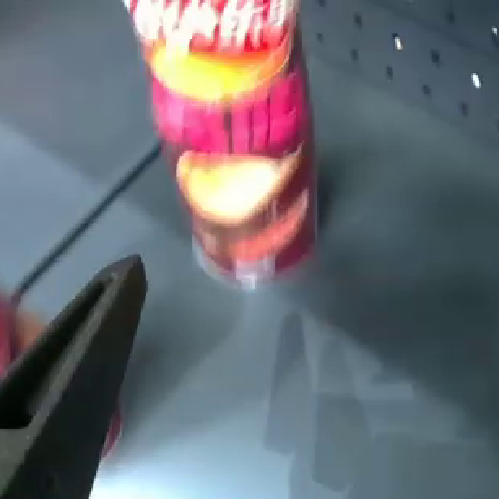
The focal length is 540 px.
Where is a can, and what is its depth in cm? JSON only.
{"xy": [223, 57], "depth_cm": 13.8}
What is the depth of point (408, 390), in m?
0.251
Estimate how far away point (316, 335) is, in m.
0.262
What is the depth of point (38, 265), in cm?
27.8
